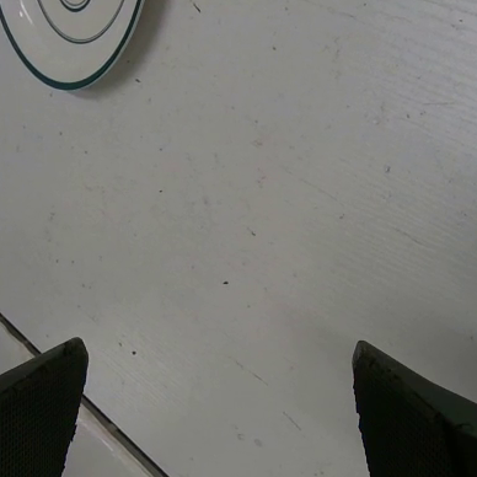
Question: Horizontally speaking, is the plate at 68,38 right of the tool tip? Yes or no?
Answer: No

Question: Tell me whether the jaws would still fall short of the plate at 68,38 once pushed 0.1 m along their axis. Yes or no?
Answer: Yes

